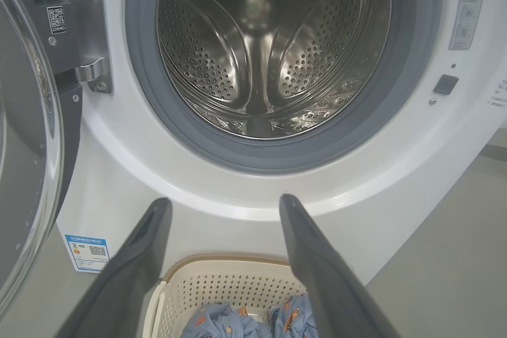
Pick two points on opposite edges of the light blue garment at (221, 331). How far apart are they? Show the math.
Real size ≈ 13.1 cm
Opposite edges: (182, 331), (270, 331)
Size in the image = 270 − 182 = 88 px
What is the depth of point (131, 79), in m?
0.303
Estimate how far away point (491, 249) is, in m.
0.738
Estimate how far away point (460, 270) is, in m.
0.666
